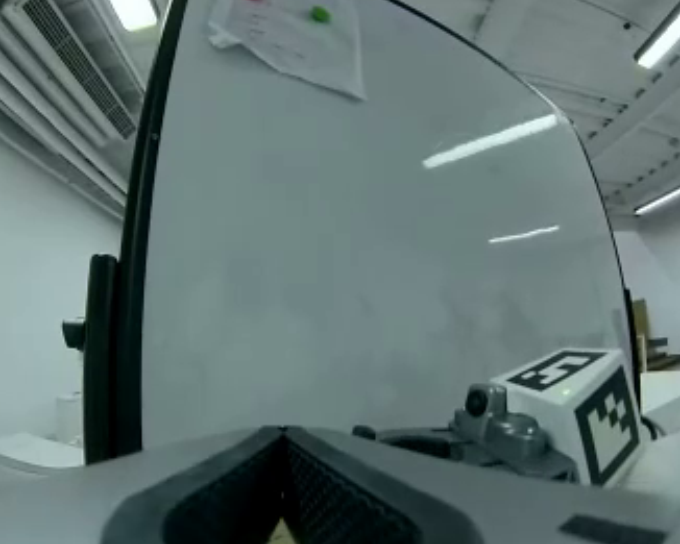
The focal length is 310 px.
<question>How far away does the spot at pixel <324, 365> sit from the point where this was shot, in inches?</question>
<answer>9.4 in</answer>
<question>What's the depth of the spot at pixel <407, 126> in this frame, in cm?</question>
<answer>34.8 cm</answer>
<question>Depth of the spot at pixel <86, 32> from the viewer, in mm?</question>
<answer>978 mm</answer>
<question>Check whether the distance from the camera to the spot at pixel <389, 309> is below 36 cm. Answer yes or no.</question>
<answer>Yes</answer>
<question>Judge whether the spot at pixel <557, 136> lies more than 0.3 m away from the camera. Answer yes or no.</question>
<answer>Yes</answer>
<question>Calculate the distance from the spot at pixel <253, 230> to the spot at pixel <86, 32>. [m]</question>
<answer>1.727 m</answer>
